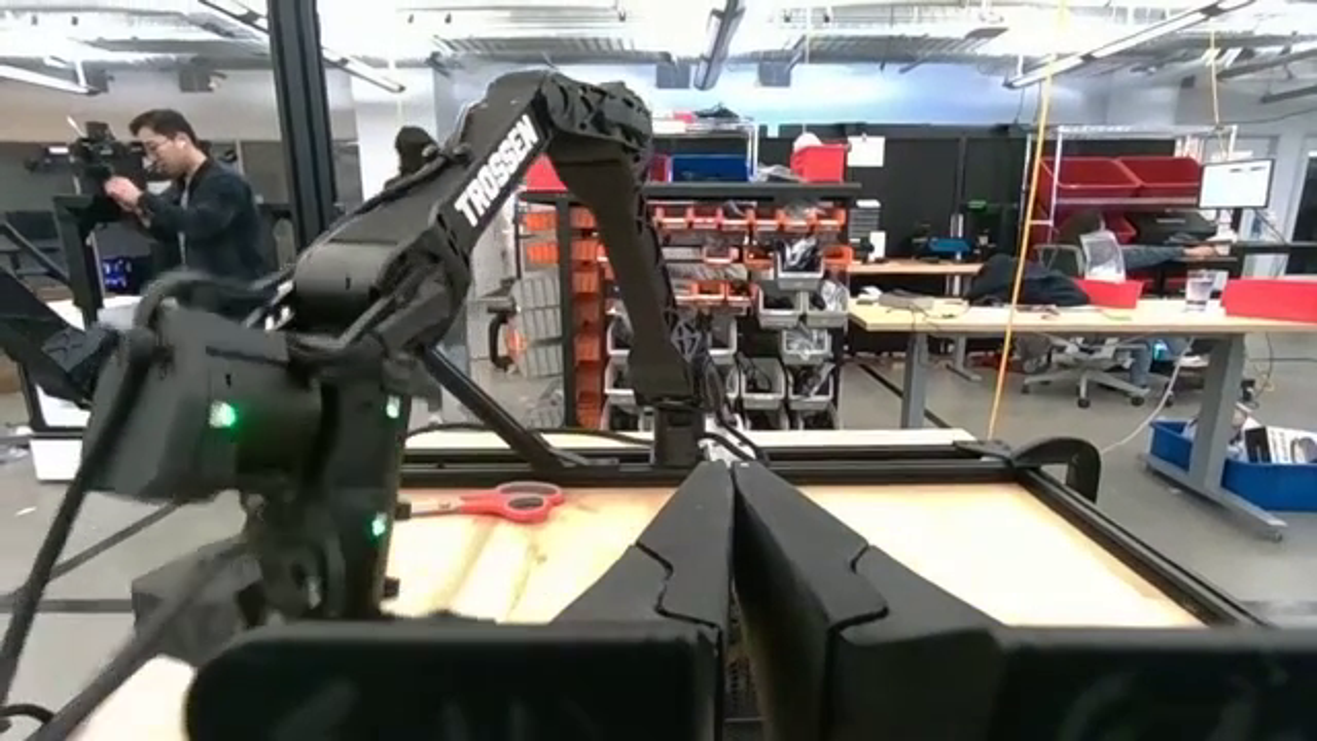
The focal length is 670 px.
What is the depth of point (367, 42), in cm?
455.6
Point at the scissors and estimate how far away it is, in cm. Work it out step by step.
Pixel: (519, 501)
Edges: (410, 503), (560, 503)
Size in the image = 560 - 410 = 150 px
Physical size ~ 15.2 cm
Depth = focal length * physical size / size in the image = 670 * 15.2 / 150 = 67.9 cm
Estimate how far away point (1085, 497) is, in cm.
70.6
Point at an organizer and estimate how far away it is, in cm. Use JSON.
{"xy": [1278, 484], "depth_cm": 239.4}
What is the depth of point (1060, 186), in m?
3.62
